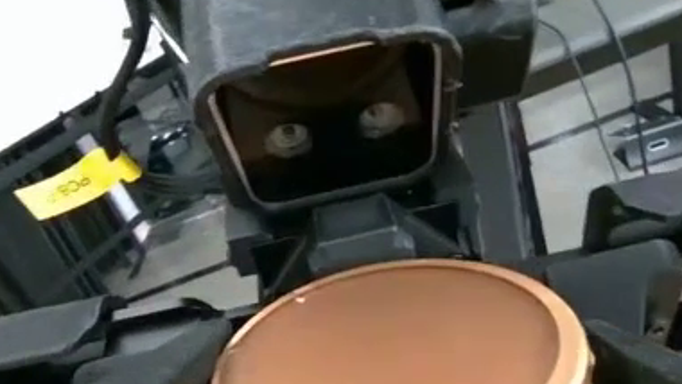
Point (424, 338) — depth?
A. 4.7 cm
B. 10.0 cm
B

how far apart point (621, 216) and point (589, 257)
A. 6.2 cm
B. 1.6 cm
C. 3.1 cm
B

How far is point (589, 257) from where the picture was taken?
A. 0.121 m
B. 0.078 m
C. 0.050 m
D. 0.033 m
A

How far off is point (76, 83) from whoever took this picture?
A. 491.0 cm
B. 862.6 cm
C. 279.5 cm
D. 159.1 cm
C

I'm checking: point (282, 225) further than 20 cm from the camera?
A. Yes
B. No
B

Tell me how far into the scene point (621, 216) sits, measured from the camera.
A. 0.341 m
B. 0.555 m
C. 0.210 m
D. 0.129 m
D

